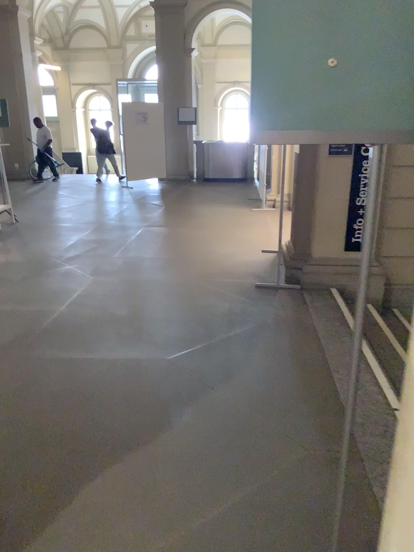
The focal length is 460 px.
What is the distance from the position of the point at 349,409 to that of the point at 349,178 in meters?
3.18

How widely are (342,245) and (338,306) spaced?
656 millimetres

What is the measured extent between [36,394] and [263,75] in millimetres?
2305

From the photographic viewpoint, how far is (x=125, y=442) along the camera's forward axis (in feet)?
7.26

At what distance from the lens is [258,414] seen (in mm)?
2420

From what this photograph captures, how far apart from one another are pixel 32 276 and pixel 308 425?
11.0 ft

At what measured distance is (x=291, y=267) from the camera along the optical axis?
171 inches

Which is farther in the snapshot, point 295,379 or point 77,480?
point 295,379

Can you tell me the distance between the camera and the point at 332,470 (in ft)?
6.61

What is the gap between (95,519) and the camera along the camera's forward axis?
177cm

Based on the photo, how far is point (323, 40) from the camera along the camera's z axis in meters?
0.83

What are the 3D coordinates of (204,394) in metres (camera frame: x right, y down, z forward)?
(-0.02, 0.68, 2.60)

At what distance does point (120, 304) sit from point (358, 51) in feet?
10.8

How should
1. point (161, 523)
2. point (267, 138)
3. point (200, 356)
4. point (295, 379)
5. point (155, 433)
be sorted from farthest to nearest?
point (200, 356), point (295, 379), point (155, 433), point (161, 523), point (267, 138)

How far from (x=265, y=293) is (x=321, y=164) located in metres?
1.23

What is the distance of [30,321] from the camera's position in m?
3.59

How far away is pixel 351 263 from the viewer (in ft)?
13.7

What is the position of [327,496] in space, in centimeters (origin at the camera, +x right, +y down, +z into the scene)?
(49, 90, 187)

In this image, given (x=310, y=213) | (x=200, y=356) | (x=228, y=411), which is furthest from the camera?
(x=310, y=213)

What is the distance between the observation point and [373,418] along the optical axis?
2.31 meters

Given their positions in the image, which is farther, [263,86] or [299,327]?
[299,327]

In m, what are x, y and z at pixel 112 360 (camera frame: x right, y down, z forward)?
(-0.62, 0.56, 2.98)

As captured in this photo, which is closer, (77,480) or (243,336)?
(77,480)
